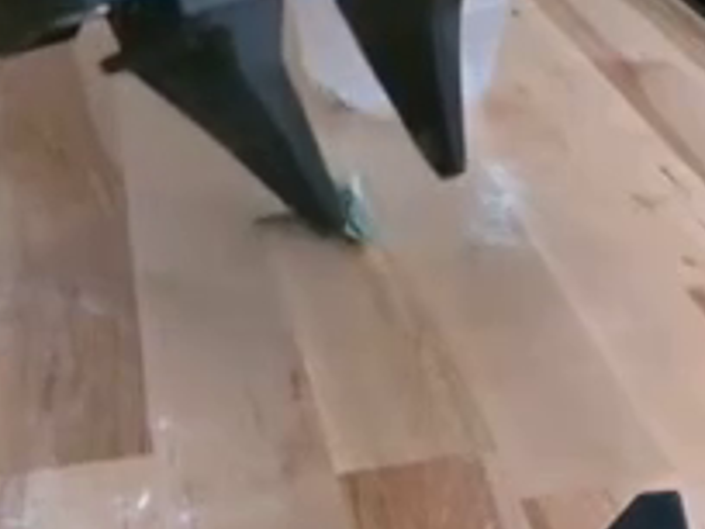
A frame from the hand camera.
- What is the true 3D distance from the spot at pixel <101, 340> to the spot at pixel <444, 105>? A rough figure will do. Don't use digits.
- thirteen centimetres
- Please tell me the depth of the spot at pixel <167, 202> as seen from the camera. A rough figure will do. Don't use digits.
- forty-four centimetres
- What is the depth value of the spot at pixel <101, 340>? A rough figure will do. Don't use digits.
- thirty-six centimetres
